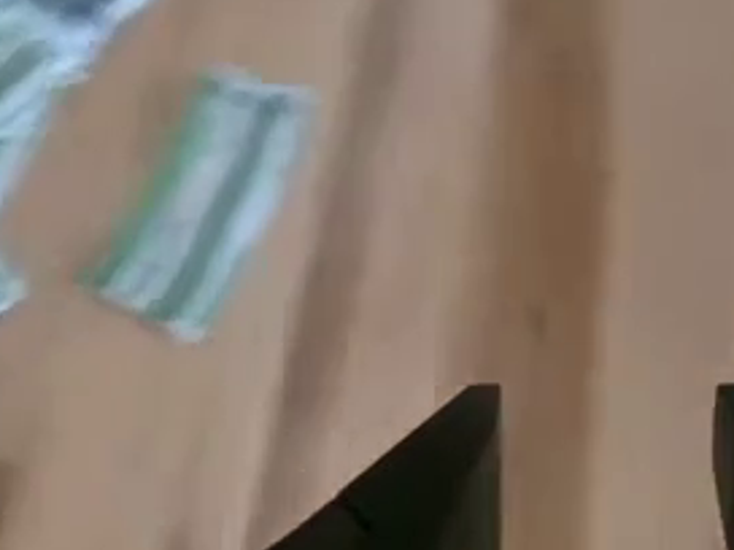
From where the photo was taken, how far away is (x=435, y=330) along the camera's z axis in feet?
0.831

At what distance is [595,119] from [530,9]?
0.156 ft

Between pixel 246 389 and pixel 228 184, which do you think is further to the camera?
pixel 228 184

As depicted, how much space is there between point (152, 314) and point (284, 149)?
2.46 inches

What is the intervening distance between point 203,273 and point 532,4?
14.4 cm

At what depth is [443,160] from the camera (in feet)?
0.900

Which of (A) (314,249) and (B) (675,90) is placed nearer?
(A) (314,249)

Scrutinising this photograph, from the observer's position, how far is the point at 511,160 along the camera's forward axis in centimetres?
27.5

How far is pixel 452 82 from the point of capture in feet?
0.936

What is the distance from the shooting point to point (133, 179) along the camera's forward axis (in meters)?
0.270

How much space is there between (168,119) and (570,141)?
12.4cm

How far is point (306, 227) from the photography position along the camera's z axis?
0.265 meters

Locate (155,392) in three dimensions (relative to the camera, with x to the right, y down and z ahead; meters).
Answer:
(-0.054, 0.031, 0.246)

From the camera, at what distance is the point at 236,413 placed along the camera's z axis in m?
0.244

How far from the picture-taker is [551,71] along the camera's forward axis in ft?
0.945

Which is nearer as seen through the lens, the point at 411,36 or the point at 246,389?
the point at 246,389

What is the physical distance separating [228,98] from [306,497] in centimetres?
12.4

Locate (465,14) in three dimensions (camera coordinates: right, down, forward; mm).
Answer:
(34, -88, 296)

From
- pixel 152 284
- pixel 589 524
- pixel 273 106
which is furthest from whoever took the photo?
pixel 273 106

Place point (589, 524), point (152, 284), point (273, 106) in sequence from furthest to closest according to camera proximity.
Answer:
point (273, 106) > point (152, 284) > point (589, 524)

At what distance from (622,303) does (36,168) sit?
0.572 ft

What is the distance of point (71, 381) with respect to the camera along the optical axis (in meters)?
0.247

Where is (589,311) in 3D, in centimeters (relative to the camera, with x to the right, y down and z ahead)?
(6.6, 1.1, 25.6)
